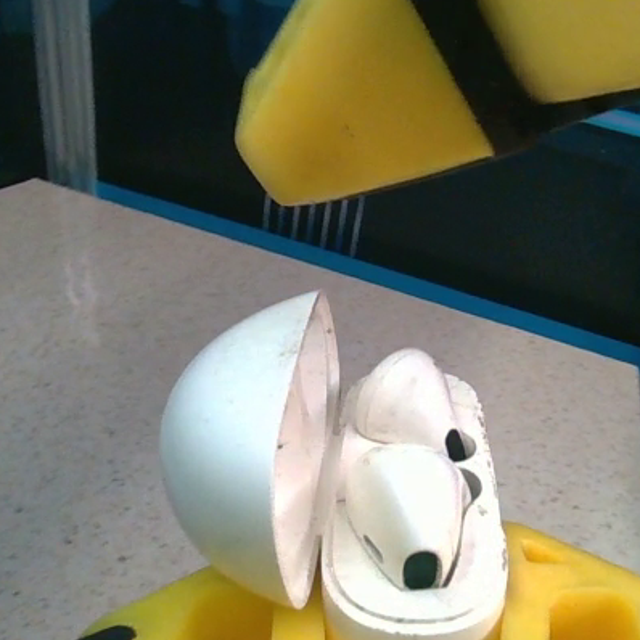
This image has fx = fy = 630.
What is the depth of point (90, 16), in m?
0.680
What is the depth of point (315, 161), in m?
0.123
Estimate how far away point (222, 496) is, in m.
0.059
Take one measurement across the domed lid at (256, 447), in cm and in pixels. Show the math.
Physical size ≈ 1.8 cm
Edge pixels: (162, 443), (326, 450)
Apparent size = √((326 − 162)² + (450 − 443)²) = 164 px
